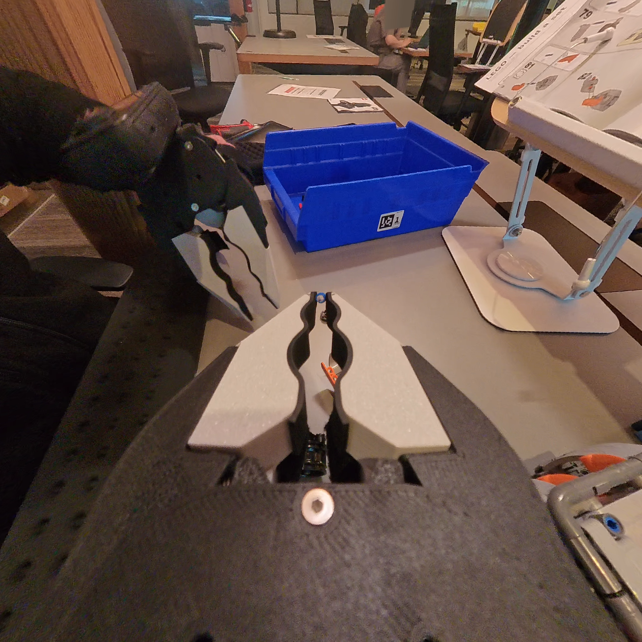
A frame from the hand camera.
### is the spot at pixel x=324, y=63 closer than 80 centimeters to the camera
No.

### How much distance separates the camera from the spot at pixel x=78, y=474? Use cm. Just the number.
19.7

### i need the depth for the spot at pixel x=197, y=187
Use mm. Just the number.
214

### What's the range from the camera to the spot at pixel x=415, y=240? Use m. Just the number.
0.440

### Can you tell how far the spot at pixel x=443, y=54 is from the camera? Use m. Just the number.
2.002

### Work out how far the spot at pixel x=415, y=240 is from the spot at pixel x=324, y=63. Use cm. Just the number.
160.9

